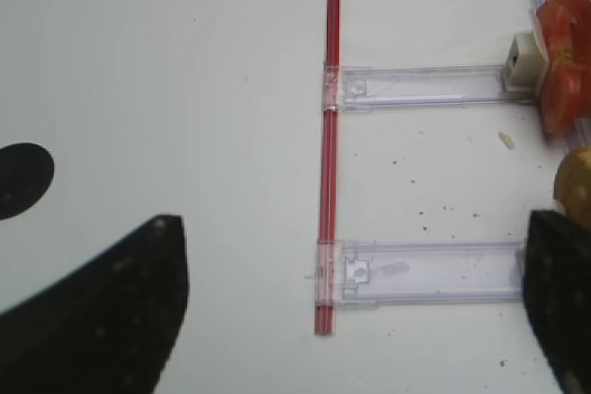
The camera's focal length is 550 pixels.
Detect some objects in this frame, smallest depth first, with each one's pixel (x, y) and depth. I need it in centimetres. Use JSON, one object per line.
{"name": "clear plastic rail", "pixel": [349, 273], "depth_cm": 33.4}
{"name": "red tomato slice", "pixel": [561, 91], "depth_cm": 34.0}
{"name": "clear plastic rail", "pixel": [347, 88], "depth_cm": 41.1}

